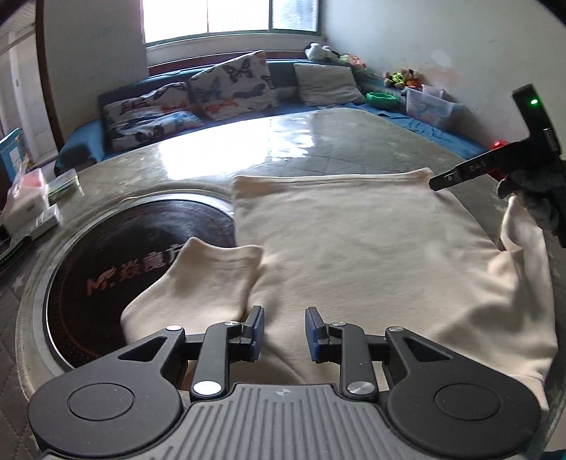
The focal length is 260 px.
In this image, the depth of pixel (358, 36) is roughly 2003 millimetres.
Pixel (248, 93) appears at a camera distance of 1662 millimetres.
Seen from the camera, pixel (323, 327) lies at a depth of 109 millimetres.
The actual distance between pixel (304, 29) and pixel (267, 180) is close to 3217 millimetres.
